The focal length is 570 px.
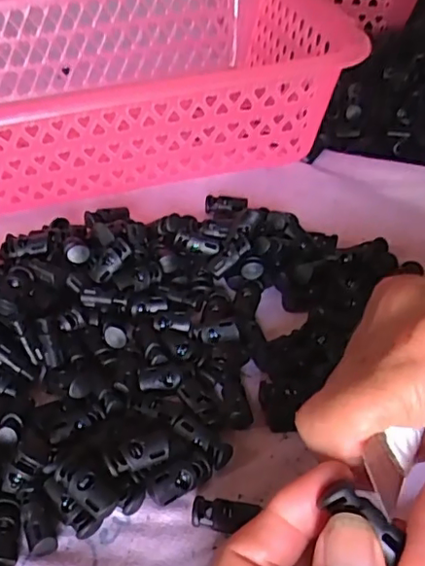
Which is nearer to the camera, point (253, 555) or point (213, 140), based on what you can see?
point (253, 555)

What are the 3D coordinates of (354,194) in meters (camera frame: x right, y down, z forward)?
(0.093, -0.056, 0.401)

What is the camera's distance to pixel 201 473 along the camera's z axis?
0.753 feet

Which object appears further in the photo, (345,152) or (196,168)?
(345,152)

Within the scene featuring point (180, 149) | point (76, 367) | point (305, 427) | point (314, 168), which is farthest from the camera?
point (314, 168)

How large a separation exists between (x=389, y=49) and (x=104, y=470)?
428 mm

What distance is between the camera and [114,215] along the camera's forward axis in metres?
0.350

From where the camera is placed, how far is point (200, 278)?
0.326 meters

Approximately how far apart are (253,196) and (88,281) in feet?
0.454

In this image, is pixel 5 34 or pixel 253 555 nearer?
pixel 253 555

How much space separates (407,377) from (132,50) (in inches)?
15.96

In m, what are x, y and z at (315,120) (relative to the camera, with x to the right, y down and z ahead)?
(0.062, -0.098, 0.380)

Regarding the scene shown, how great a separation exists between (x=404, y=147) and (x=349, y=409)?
298mm

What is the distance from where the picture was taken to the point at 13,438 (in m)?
0.231

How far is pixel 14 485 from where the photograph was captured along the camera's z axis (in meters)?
0.214

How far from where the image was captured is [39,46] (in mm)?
473

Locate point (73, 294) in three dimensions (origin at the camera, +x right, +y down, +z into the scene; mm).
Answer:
(-74, 7, 299)

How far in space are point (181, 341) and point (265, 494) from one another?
0.297 feet

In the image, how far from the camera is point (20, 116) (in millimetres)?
311

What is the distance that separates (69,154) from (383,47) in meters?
0.295

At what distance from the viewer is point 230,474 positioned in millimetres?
235

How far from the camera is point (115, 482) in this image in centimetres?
21.6

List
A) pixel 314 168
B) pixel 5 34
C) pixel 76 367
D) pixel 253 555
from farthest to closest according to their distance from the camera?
pixel 5 34
pixel 314 168
pixel 76 367
pixel 253 555
